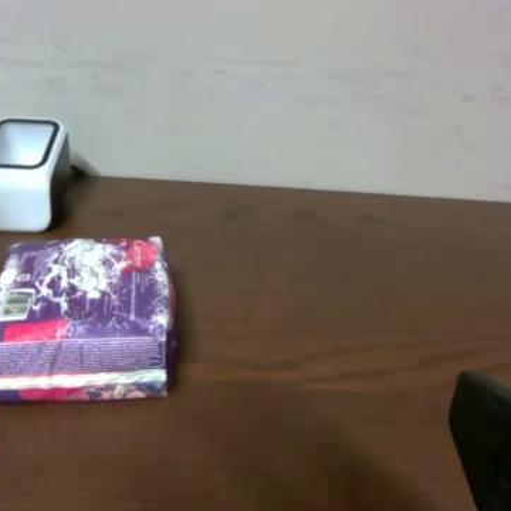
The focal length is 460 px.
**Question:** Of the statements the purple snack pack is nearer or the white barcode scanner is nearer, regarding closeness to the lens, which one holds?
**Answer:** The purple snack pack is nearer

**Question:** Which gripper side, left or right, should face the white barcode scanner for a sideways push, as the camera sees it?
**Answer:** Left

**Question:** If you faced the camera, which of your ears, left or right, would be nearer to the white barcode scanner?
**Answer:** Right

**Question:** If the gripper swept sideways toward the purple snack pack, which of its sides, left or right, would the gripper reach last, as seen from the camera?
**Answer:** Left

**Question:** Tapping the purple snack pack on its left edge sends it which way, toward the centre or away from the centre of the image?
**Answer:** Toward the centre

**Question:** Compared with the purple snack pack, does the white barcode scanner have more room between it and the photo's bottom edge?
**Answer:** Yes

